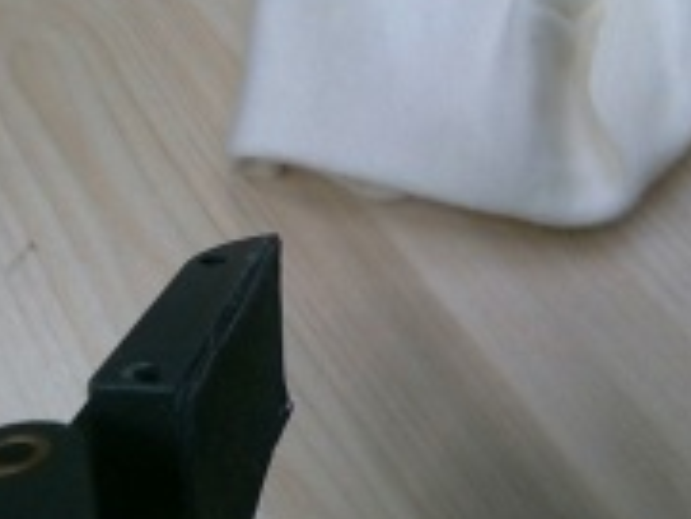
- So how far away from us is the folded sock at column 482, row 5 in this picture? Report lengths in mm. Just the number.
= 143
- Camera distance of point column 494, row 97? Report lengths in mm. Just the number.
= 137
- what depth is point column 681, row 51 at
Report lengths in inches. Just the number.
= 5.5
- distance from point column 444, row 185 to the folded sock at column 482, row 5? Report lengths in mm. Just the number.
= 34
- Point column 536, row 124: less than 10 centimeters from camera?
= no
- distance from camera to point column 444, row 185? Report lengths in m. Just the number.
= 0.137
